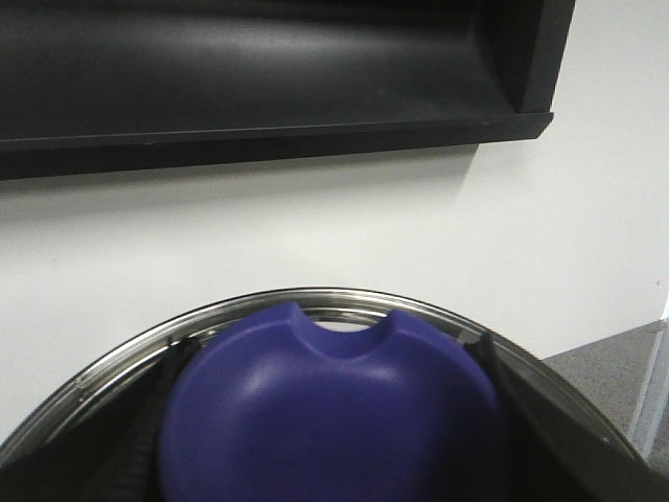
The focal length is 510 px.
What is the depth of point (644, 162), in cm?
60.1
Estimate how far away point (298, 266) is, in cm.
43.5
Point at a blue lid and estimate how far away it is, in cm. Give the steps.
Position in the image: (291, 410)
Endpoints: (169, 402), (500, 402)
Span in the image = 500 - 169 = 331 px
Real span ≈ 5.2 cm
Depth = focal length × real span / span in the image = 510 × 5.2 / 331 = 8.0 cm
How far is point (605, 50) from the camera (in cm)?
50.1
